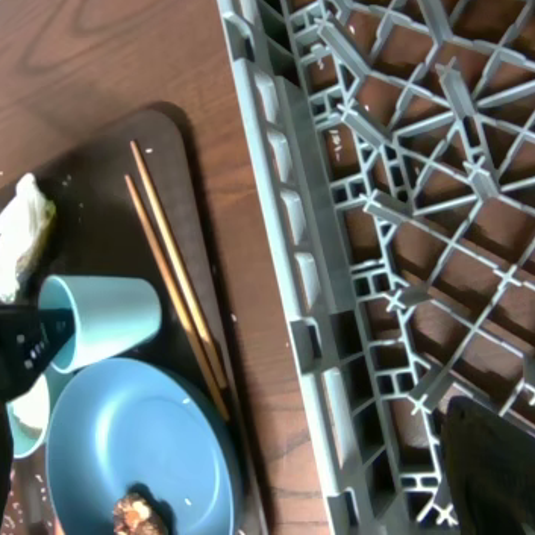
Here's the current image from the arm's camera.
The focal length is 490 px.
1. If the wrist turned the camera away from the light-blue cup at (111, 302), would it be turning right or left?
Right
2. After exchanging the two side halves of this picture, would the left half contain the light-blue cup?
No
